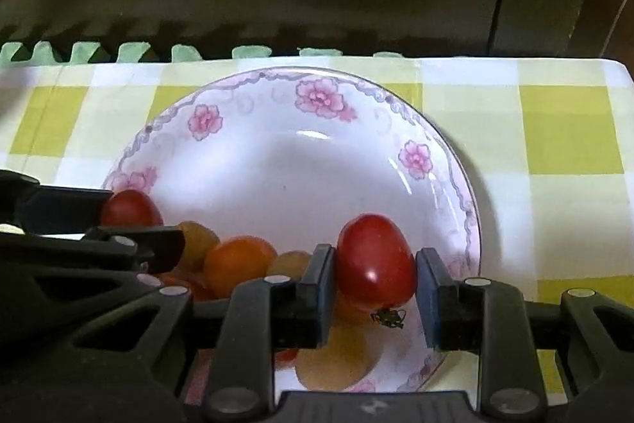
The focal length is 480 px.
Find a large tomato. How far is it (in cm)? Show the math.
Pixel: (374, 258)
Edge pixels: (367, 214), (380, 309)
Apparent span = sqrt((380 - 367)^2 + (309 - 214)^2) = 96 px
True span: about 2.9 cm
Distance from the camera = focal length * true span / apparent span = 480 * 2.9 / 96 = 14.5 cm
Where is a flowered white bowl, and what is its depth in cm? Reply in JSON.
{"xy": [281, 155], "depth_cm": 24.4}
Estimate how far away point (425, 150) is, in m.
0.22
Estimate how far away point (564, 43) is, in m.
0.26
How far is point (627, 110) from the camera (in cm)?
25.2
